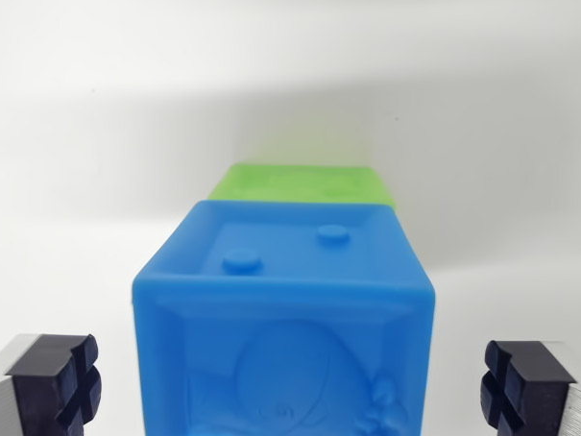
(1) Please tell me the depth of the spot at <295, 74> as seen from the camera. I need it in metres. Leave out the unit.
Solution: 0.176
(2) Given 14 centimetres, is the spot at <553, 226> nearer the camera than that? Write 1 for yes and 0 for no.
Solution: 0
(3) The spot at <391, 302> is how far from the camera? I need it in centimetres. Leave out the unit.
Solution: 8.7
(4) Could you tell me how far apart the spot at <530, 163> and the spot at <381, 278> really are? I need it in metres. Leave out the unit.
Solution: 0.120
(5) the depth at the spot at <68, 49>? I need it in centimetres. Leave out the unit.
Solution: 17.6
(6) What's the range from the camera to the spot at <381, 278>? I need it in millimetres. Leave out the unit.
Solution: 91
